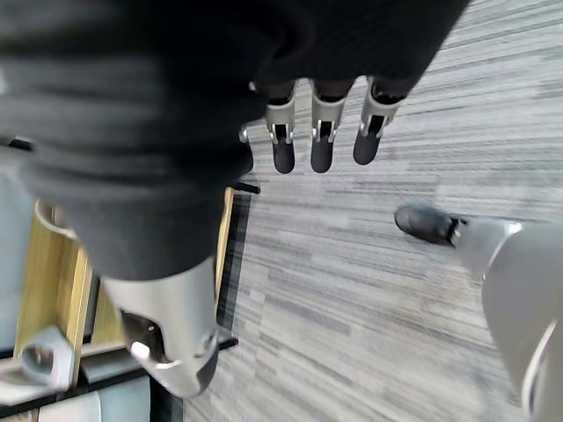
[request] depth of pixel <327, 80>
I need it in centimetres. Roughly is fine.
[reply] Approx. 7 cm.
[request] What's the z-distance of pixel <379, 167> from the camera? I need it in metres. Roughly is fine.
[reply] Approx. 0.67 m.
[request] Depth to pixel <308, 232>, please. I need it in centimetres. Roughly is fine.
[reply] Approx. 78 cm.
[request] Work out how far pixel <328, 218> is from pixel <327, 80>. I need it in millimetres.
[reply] Approx. 689 mm.
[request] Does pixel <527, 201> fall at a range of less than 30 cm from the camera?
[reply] No.
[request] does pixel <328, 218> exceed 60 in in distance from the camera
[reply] No.
